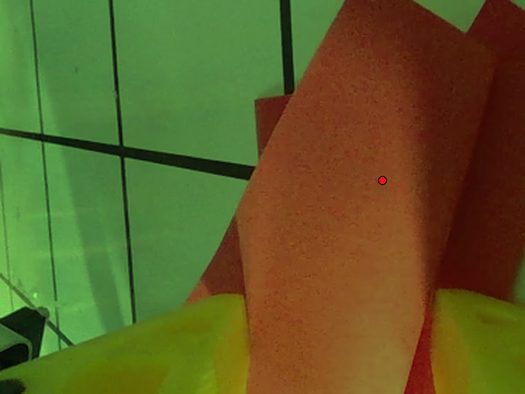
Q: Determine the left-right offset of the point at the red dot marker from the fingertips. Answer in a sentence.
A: The horizontal offset in the image from the tool tip to the point at the red dot marker is 0.3in to the right.
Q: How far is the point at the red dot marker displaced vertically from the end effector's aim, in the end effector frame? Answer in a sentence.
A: From the hand camera's perspective, the point at the red dot marker is offset from the gripper centerline by 1.0in up.
